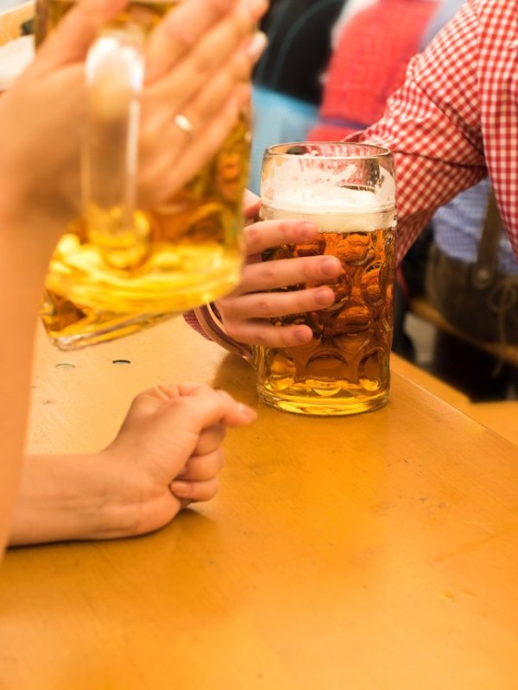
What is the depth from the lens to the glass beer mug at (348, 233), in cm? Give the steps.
Opposite edges: (330, 142), (323, 415)
Actual size across the line of sight ≈ 27.5 cm
Size in pixels = √((330 − 323)² + (415 − 142)²) = 273 px
Focal length ≈ 1110 px
Depth = focal length × actual size / size in pixels = 1110 × 27.5 / 273 = 111.8 cm
